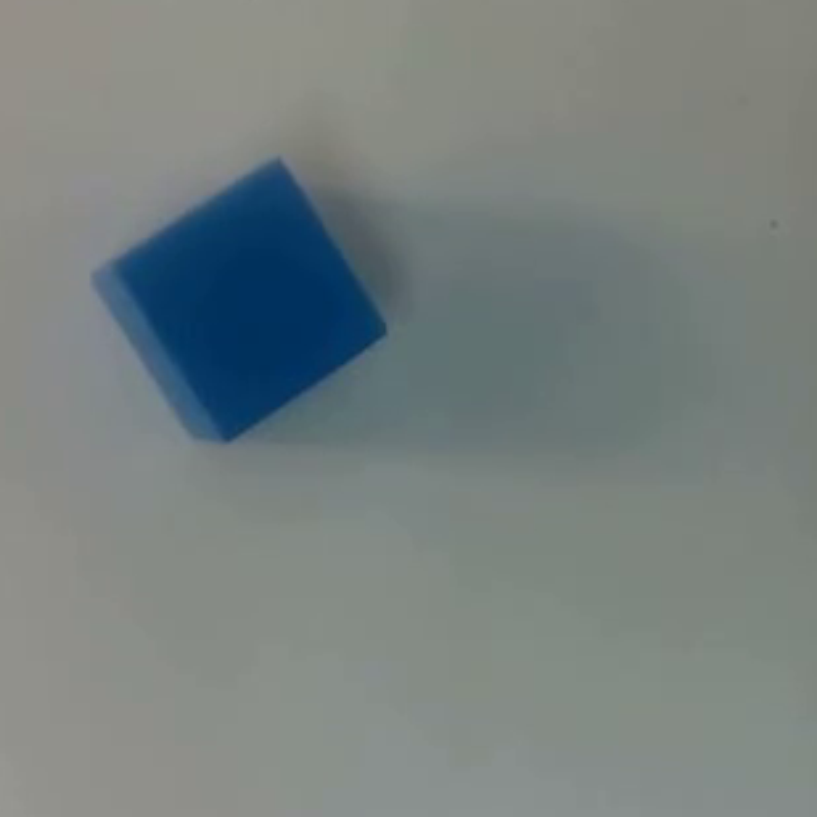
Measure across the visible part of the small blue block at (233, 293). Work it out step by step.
Physical size: about 3.1 cm
Edges: (183, 214), (298, 394)
Size in the image = sqrt((298 - 183)^2 + (394 - 214)^2) = 214 px
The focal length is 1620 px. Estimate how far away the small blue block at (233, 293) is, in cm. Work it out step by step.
Distance = focal length * physical size / size in the image = 1620 * 3.1 / 214 = 23.5 cm
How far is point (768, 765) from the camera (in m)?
0.308
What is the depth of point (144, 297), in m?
0.237
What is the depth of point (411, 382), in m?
0.277
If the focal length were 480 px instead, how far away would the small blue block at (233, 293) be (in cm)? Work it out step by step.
Distance = focal length * physical size / size in the image = 480 * 3.1 / 214 = 7.0 cm
